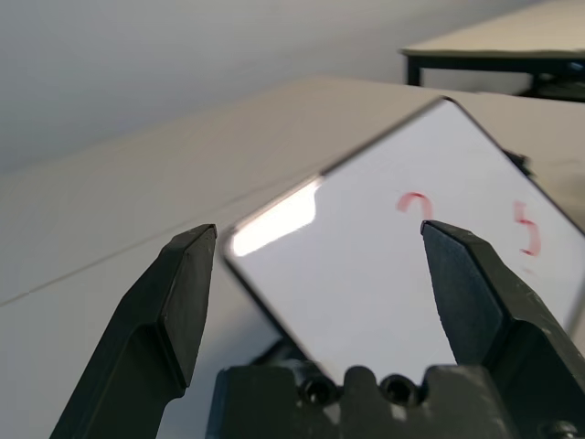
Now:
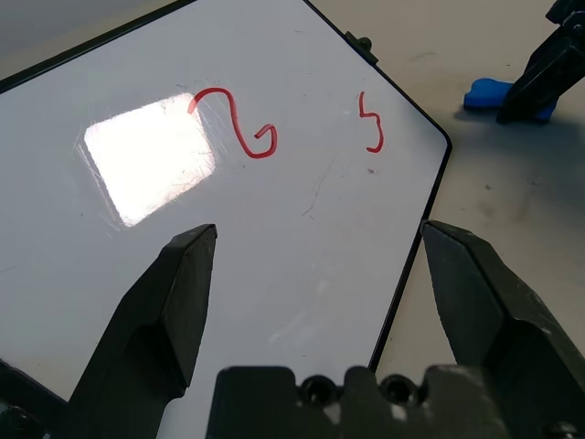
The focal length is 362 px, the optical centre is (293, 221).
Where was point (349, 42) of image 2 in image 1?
[509, 157]
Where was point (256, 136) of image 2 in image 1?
hidden
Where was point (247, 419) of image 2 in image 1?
on the gripper
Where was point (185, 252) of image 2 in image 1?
on the gripper
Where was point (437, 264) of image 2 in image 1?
on the gripper
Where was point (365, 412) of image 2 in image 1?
on the gripper
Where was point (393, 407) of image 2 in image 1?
on the gripper
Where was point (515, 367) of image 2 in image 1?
on the gripper
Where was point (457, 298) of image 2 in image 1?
on the gripper
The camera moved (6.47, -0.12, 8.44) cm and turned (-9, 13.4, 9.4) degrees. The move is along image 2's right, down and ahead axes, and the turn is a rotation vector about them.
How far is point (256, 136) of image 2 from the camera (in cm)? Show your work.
In image 1: hidden, so can't triangulate
Depth ≈ 20.8 cm
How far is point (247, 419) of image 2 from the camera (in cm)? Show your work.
In image 1: it moves with the camera, so can't triangulate
Depth ≈ 5.6 cm
